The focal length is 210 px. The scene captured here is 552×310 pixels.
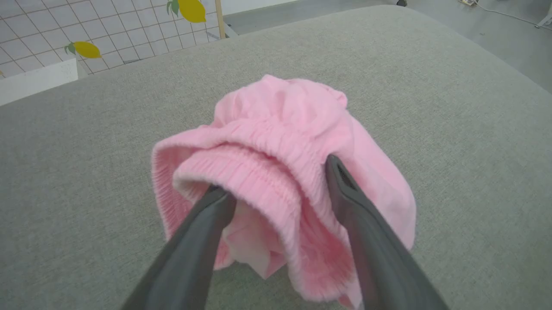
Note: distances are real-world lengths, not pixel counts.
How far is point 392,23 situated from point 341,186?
0.449m

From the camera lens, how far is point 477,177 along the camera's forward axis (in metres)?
0.209

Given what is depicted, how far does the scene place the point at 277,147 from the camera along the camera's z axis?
91 millimetres

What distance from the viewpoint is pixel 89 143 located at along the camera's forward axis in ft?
0.624

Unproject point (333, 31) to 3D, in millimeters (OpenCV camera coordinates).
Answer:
(101, -197, 355)

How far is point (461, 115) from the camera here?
0.253 metres

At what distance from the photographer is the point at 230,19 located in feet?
3.208

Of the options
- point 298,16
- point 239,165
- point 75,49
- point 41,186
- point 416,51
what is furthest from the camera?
point 298,16

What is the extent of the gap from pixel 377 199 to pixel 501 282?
0.553 feet

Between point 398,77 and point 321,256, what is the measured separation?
0.907ft

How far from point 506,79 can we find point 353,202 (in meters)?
0.450

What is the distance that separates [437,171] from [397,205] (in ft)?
0.386

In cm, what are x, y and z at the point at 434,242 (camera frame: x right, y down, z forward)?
(13.4, 8.0, 17.1)

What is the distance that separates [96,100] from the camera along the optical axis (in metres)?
0.225

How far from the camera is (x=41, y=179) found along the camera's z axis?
0.167 metres

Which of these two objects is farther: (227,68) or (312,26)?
(312,26)

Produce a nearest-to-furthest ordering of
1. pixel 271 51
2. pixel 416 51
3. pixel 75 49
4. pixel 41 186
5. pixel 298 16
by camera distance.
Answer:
pixel 41 186 → pixel 271 51 → pixel 416 51 → pixel 75 49 → pixel 298 16

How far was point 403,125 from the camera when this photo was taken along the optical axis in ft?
0.769

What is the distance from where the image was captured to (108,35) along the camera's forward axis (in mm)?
616

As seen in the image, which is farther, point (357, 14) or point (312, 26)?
point (357, 14)

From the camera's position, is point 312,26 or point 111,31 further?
point 111,31

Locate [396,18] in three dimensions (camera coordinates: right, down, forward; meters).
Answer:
(0.246, -0.259, 0.415)

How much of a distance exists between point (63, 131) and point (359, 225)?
0.269 m
